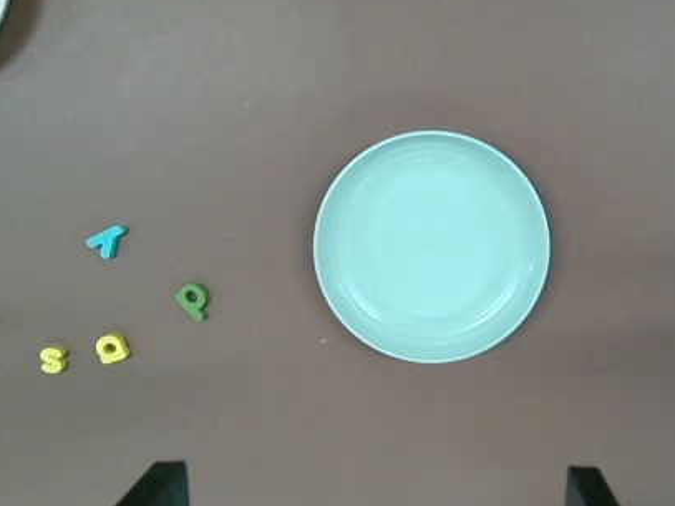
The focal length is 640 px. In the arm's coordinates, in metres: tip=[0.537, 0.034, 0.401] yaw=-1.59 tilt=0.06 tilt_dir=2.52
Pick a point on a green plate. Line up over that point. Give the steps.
Green plate: at (430, 246)
Going straight down, the gripper lands at: (423, 240)
Offset right in the image ≈ 0.006 m
Offset up in the image ≈ -0.006 m
Image right, in the arm's axes = (cos(yaw), sin(yaw)) = (cos(-1.59), sin(-1.59)) = (-0.019, -1.000)
Image up, in the arm's axes = (-sin(yaw), cos(yaw)) = (1.000, -0.019)
Move = offset right · image right + offset up · image up = 0.006 · (-0.019, -1.000) + (-0.006) · (1.000, -0.019) = (-0.006, -0.006) m
Goal = tip + move = (0.537, 0.034) + (-0.006, -0.006) = (0.531, 0.028) m
Length of the move = √((-0.006)² + (-0.006)²) = 0.008 m
Lined up to begin with (within 0.02 m)? 0.008 < 0.02, so yes
